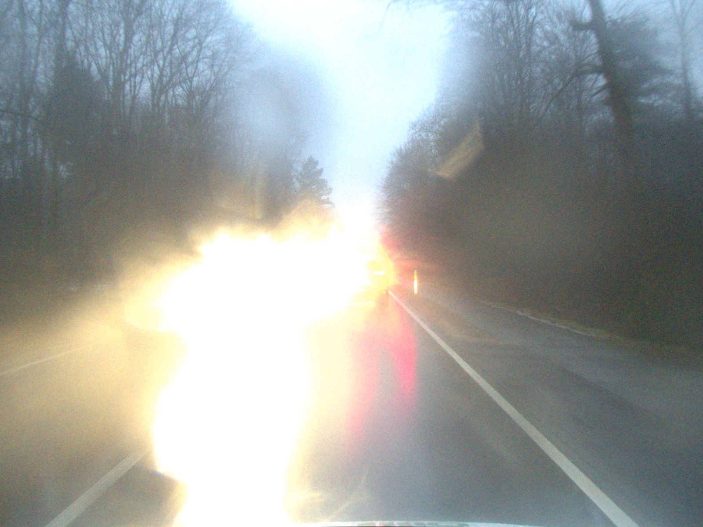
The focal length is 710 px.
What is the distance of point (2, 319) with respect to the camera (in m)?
19.7

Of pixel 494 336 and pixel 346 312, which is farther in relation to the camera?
pixel 346 312

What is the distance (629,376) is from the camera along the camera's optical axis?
32.4ft

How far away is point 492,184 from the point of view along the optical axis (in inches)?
1679

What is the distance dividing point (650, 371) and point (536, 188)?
86.0ft

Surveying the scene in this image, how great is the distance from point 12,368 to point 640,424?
345 inches

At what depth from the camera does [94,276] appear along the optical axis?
3877 cm

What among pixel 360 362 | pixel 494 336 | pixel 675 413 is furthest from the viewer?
pixel 360 362

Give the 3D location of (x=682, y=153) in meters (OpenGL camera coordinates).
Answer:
(10.00, 3.17, -21.12)

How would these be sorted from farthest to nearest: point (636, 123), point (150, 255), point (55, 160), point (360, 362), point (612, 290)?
point (150, 255) > point (55, 160) > point (612, 290) > point (636, 123) > point (360, 362)

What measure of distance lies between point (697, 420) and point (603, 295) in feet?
76.5

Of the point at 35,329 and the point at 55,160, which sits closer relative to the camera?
the point at 35,329

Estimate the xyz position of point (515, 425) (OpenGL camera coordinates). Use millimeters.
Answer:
(1591, -1499, -6831)

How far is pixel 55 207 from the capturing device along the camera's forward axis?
36.8 metres

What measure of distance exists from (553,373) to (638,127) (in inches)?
605

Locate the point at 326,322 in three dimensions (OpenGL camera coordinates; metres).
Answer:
(-0.74, -1.70, -21.47)

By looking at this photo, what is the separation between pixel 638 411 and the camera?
7517 mm

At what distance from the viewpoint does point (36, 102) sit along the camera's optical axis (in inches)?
1084

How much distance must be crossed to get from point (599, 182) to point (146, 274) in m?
25.8

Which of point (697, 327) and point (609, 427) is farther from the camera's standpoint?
point (697, 327)

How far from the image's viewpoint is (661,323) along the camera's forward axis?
21043 mm

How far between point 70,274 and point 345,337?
50.8 ft

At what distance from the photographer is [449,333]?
14998 millimetres
